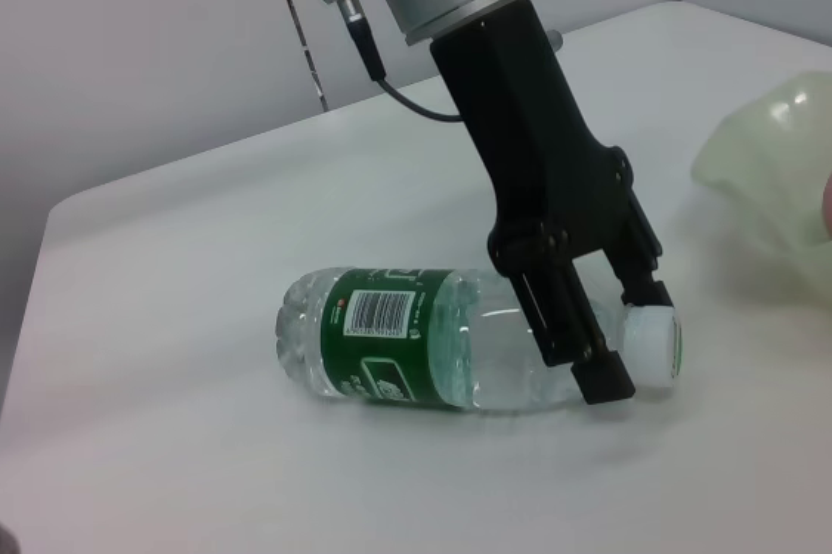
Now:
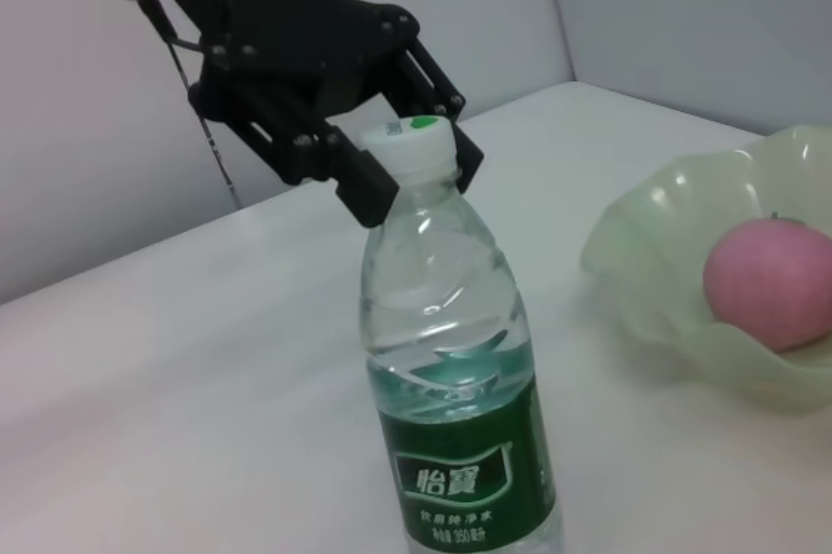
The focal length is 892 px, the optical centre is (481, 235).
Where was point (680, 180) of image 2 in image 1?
[801, 98]
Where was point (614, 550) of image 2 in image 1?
[715, 460]
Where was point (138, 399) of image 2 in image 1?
[232, 284]
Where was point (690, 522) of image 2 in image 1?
[798, 439]
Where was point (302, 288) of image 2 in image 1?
[393, 190]
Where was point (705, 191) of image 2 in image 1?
[827, 110]
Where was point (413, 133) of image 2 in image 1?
moved
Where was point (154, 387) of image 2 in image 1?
[247, 274]
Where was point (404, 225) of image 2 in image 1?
moved
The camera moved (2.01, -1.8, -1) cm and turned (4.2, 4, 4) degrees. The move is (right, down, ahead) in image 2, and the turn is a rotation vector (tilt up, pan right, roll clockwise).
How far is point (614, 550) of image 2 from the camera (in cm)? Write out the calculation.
Match in image 1: (715, 460)
Lens distortion: small
Corrected for the turn = (715, 460) rotated by (-4.2, -4, -4) degrees = (671, 512)
Parallax in x = 671 − 614 = 57 px
Pixels from centre = 671 − 481 = 190 px
Depth = (focal length × move right − pixels from centre × move ahead) ÷ parallax = (892 × 2.01 − 190 × (-1)) ÷ 57 = (1792.92 − (-190)) ÷ 57 = 1982.92 ÷ 57 = 34.8 cm
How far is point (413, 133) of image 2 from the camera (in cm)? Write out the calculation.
Match in image 1: it moved, so can't triangulate
Depth ≈ 30.3 cm
